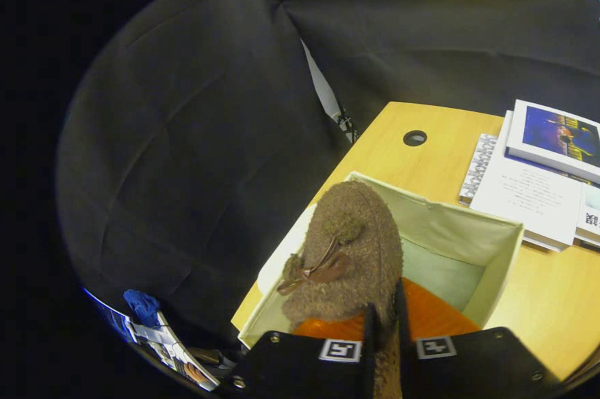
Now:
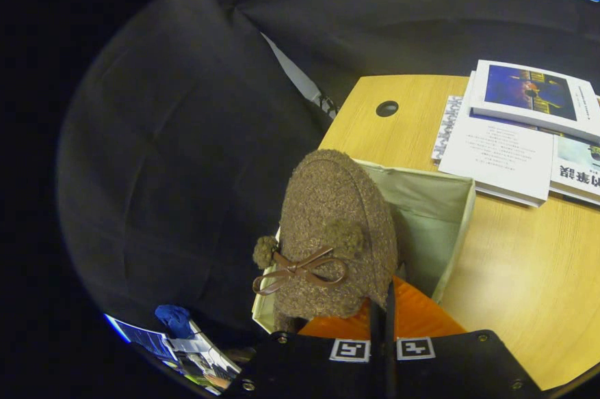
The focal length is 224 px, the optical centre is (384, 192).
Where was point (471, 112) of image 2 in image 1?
[506, 152]
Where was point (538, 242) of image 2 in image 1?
[552, 287]
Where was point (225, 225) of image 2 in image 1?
[218, 228]
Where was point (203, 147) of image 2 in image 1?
[214, 143]
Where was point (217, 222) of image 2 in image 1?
[210, 223]
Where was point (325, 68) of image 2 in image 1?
[354, 86]
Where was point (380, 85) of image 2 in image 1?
[409, 113]
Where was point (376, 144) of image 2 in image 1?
[400, 173]
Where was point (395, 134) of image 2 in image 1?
[420, 166]
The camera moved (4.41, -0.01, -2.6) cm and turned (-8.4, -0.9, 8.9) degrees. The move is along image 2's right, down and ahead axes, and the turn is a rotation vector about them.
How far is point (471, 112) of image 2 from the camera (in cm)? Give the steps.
In image 1: (506, 152)
Lens distortion: too large to triangulate
Estimated depth ~ 33.6 cm
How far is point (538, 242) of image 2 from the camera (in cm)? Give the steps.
In image 1: (552, 287)
Lens distortion: too large to triangulate
Estimated depth ~ 28.6 cm
